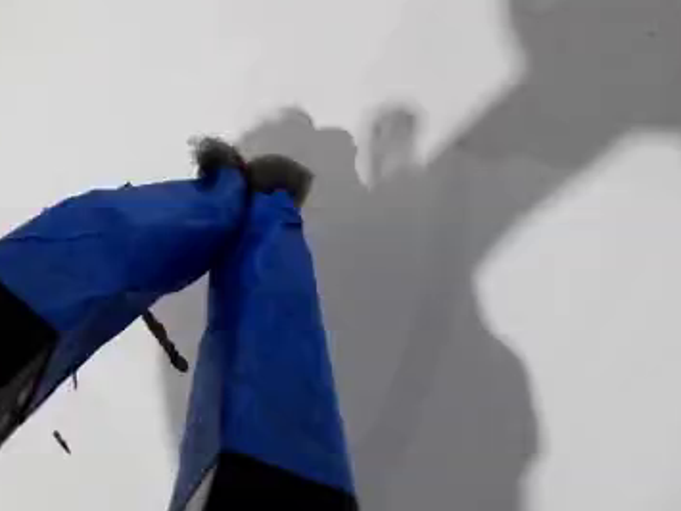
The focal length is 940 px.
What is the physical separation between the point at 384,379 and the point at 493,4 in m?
0.077

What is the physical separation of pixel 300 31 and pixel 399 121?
0.030 metres

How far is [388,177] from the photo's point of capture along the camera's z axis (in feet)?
0.641

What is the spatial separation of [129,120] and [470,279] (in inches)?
3.53

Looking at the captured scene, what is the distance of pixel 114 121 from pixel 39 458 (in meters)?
0.091

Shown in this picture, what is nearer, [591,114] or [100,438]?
[591,114]

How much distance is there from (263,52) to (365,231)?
45 millimetres

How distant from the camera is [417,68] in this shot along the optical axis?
0.628ft

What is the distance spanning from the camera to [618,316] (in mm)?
180

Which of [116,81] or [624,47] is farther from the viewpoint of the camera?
[116,81]

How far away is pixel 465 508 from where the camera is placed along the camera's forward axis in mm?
195

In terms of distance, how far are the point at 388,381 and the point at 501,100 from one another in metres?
0.061

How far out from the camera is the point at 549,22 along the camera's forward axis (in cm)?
18.1

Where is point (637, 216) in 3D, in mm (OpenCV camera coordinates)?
(53, -7, 177)

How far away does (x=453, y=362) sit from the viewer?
193 mm

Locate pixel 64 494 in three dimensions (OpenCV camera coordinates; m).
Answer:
(-0.072, 0.062, 0.238)

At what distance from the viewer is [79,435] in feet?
0.770

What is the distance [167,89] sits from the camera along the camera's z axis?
216mm

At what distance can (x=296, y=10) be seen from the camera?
0.661 ft

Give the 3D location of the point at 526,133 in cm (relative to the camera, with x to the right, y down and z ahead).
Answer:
(3.5, -2.3, 18.4)
